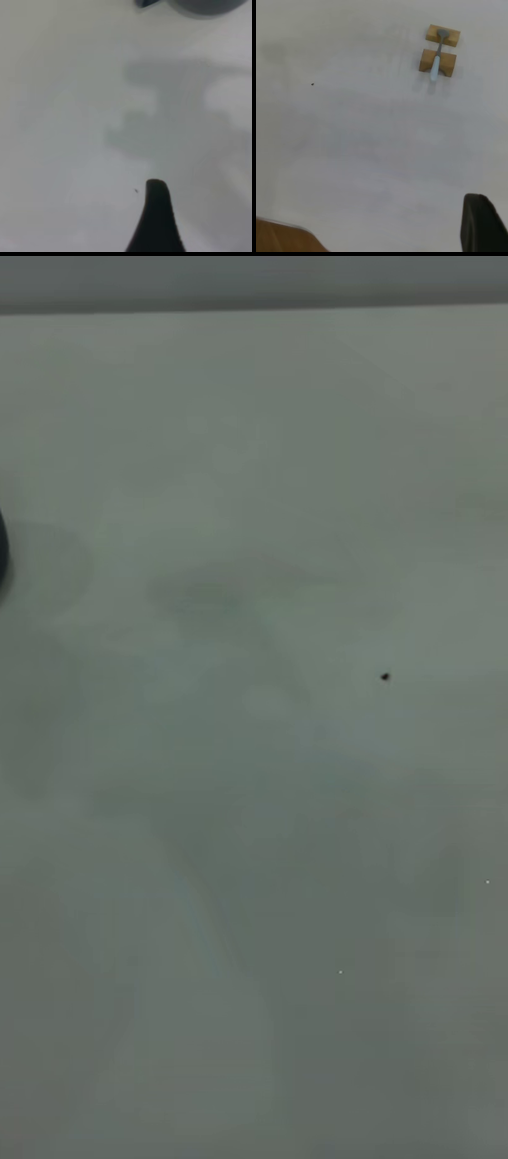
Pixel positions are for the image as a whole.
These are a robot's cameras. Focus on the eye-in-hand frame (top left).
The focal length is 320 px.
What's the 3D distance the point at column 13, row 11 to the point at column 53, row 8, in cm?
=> 5.2 cm
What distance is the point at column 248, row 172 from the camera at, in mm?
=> 370 mm
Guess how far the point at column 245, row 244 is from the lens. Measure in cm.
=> 38.6 cm
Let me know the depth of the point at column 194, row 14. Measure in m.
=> 0.350 m
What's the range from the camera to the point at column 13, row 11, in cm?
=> 38.7 cm
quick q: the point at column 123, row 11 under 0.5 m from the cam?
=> yes
